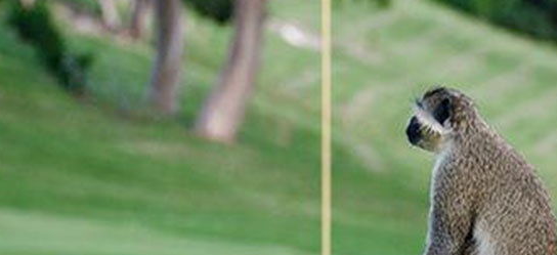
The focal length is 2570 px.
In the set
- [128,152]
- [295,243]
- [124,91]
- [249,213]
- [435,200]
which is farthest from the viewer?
[124,91]

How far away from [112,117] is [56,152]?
7.40 metres

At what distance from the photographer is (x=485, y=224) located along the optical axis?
40.3ft

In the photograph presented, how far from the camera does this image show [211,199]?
50.5 meters

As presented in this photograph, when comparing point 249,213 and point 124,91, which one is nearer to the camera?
point 249,213

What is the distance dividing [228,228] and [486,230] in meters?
27.8

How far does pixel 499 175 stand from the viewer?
12.3 metres

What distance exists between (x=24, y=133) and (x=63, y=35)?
21420 mm

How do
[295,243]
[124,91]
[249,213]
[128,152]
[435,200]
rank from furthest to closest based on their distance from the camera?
[124,91] → [128,152] → [249,213] → [295,243] → [435,200]

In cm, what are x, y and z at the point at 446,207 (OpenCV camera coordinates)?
(80, 38, 1226)

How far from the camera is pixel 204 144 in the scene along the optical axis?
58.8 metres

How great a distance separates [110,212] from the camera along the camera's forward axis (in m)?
43.2

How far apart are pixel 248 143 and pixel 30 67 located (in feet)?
19.3

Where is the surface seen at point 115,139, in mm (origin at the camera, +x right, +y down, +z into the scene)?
(-3581, 269, 56378)

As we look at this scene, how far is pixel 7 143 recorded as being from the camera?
52.6 metres

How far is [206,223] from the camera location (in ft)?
135

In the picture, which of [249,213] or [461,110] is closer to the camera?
[461,110]

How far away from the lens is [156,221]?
41.0 meters

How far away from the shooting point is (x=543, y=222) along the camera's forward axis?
12.2 meters

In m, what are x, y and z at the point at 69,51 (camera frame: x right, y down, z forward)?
(-5.79, -2.10, 71.14)

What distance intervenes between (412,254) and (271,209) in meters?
12.5

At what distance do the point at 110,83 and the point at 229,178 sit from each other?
17.9 meters

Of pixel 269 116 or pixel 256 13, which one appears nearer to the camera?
pixel 256 13
